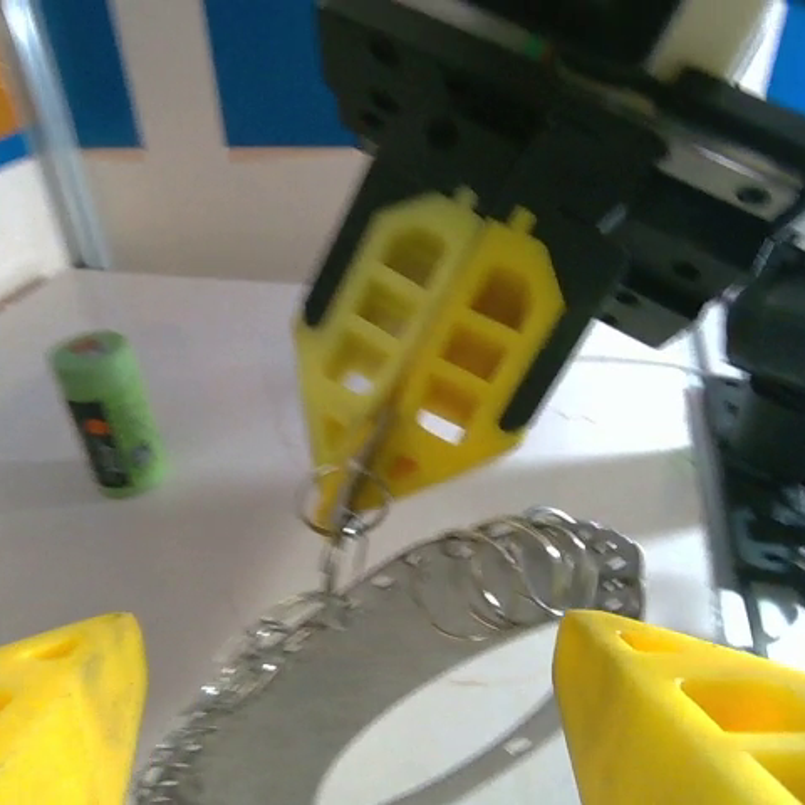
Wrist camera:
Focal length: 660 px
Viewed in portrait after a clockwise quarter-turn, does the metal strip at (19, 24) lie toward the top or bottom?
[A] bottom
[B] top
B
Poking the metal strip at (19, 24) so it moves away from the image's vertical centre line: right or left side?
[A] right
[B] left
A
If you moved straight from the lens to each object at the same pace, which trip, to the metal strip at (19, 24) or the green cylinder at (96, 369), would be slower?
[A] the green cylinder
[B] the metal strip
B
